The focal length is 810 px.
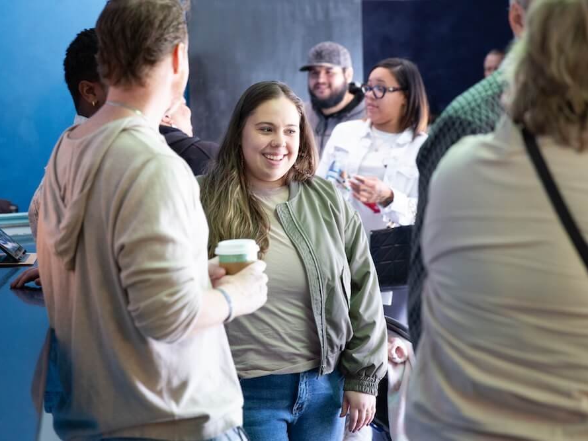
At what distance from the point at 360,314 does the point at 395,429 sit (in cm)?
61

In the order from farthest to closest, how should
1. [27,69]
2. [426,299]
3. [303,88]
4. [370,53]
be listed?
[370,53] > [303,88] > [27,69] > [426,299]

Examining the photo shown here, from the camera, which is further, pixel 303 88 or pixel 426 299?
pixel 303 88

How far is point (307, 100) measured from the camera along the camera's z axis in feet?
21.7

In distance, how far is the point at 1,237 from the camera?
3.21 meters

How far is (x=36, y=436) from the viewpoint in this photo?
146cm

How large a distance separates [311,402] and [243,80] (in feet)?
15.2

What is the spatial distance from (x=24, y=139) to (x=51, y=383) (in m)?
3.57

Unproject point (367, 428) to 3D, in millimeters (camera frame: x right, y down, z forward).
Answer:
(232, 656, 2560)

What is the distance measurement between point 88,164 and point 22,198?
417 centimetres

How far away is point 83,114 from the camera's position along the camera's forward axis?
2433 millimetres

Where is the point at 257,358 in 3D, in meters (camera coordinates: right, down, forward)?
(-0.09, 0.36, 2.10)

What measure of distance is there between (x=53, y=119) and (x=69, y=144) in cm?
406

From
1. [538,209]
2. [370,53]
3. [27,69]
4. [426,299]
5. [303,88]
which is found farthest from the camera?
[370,53]

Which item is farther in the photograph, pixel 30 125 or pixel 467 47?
pixel 467 47

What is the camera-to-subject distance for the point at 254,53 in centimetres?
646

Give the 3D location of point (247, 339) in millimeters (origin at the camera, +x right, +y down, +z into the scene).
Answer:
(-122, 310, 2112)

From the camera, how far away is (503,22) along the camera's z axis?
8363 millimetres

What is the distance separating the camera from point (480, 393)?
120 centimetres

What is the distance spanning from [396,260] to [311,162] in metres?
1.06

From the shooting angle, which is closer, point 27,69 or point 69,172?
point 69,172

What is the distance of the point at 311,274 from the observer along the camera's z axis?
214 centimetres

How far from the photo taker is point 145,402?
1327 millimetres
